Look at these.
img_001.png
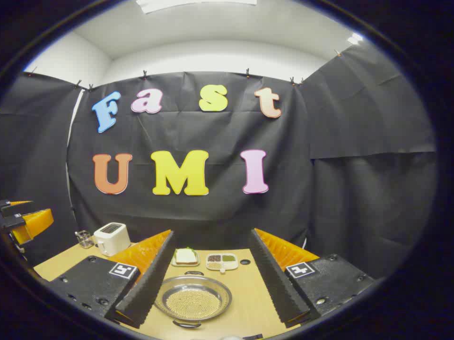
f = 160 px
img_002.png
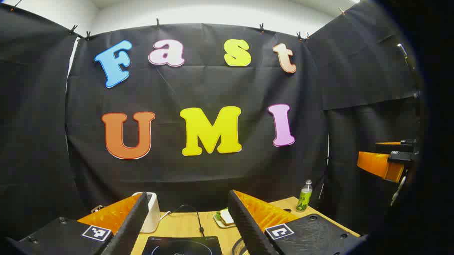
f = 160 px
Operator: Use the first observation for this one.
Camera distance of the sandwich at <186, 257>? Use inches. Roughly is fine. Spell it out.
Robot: Twenty-five inches
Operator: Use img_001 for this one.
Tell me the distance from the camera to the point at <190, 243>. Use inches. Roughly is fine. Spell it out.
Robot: Thirty-four inches
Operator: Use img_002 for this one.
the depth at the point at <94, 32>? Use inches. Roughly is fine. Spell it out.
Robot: Twenty-seven inches
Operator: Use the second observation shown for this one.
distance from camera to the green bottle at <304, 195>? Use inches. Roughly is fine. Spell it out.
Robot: Twenty-six inches
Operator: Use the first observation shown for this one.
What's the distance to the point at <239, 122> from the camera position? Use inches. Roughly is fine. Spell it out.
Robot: Thirty-eight inches
